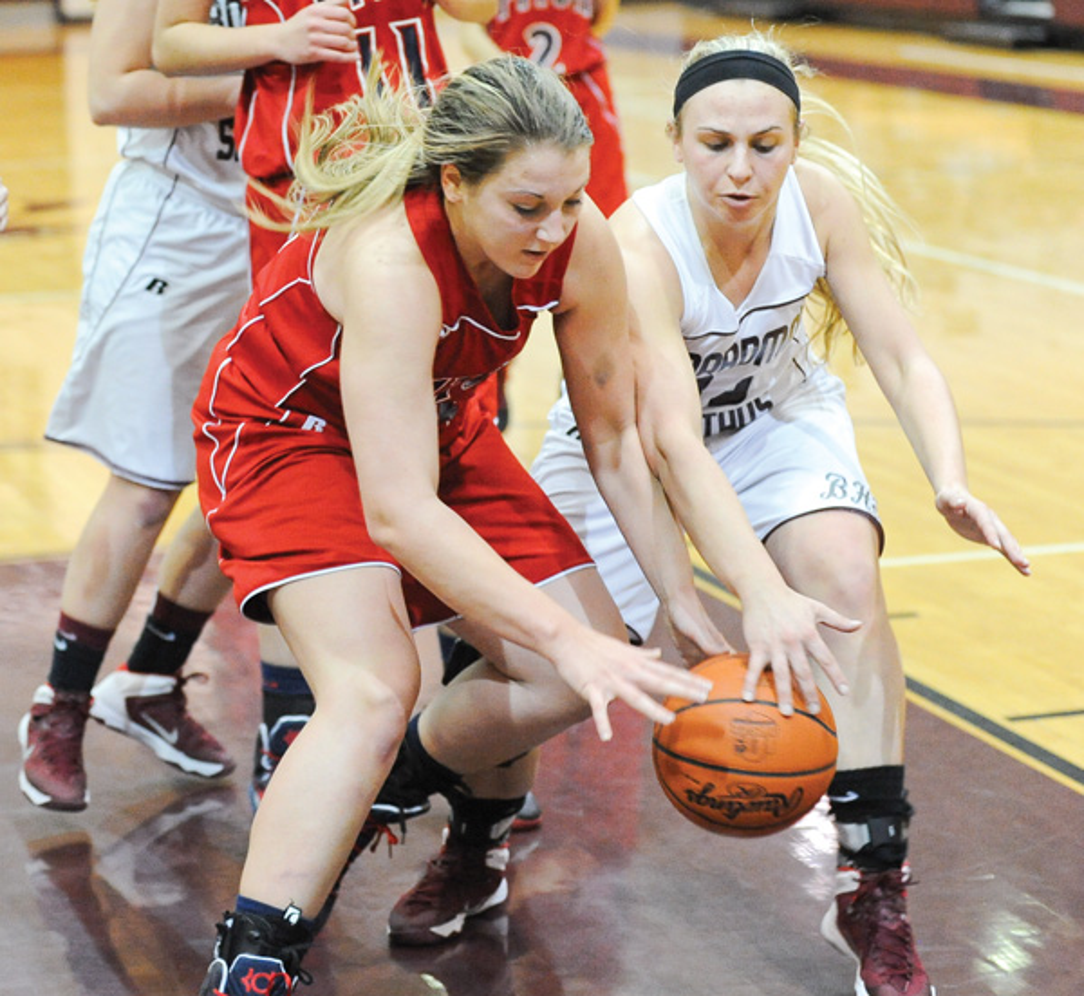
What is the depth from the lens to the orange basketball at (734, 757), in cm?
509.4
